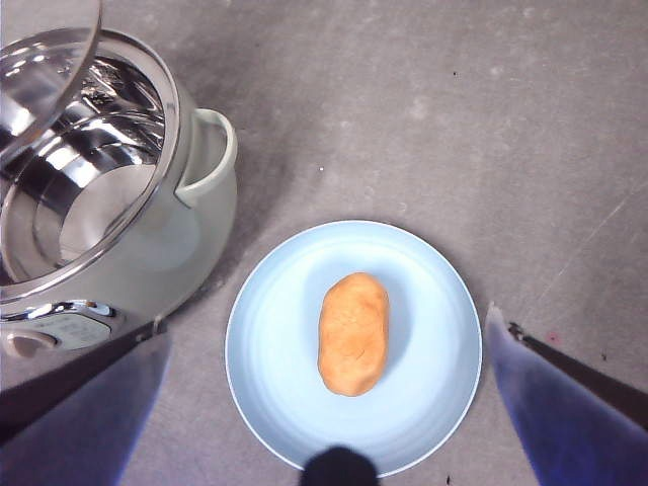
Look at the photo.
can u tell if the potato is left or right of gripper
Right, as far as I can tell.

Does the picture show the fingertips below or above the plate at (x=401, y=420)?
In the picture, the fingertips are above the plate at (x=401, y=420).

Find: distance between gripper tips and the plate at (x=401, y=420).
Looks like 24.7 centimeters.

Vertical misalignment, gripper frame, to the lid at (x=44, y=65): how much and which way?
Moving 7.2 centimeters up aligns it.

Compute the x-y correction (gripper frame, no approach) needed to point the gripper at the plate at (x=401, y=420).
It's 5.3 centimeters right and 18.1 centimeters down in the gripper's frame.

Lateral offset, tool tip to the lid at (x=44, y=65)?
That's 24.2 centimeters left.

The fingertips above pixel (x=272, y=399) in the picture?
Yes.

